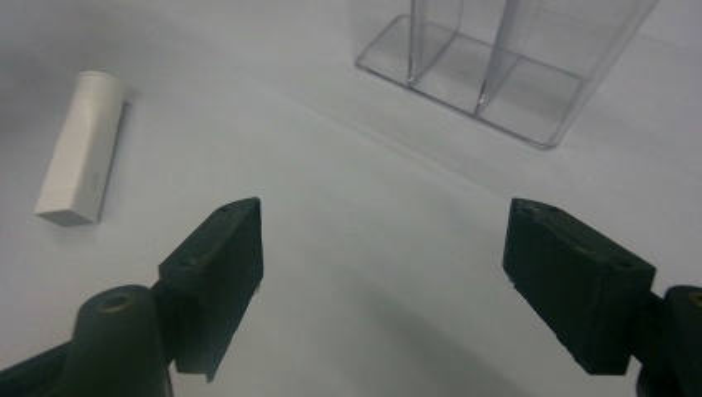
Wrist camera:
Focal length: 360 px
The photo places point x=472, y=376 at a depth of 13.7 centimetres.
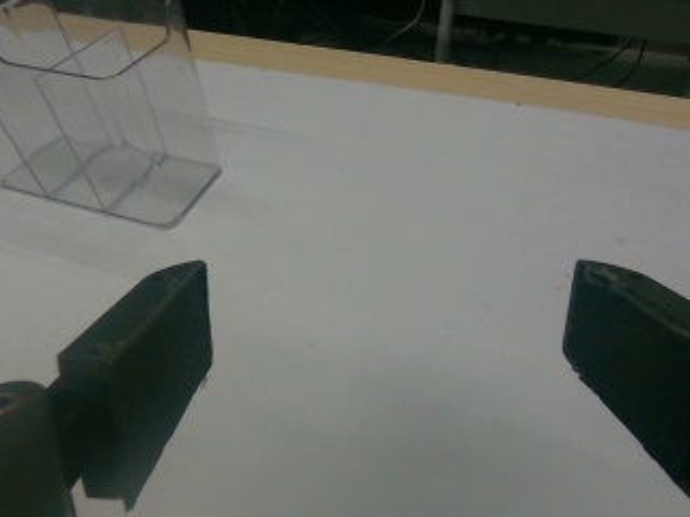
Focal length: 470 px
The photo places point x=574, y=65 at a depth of 166.0 centimetres.
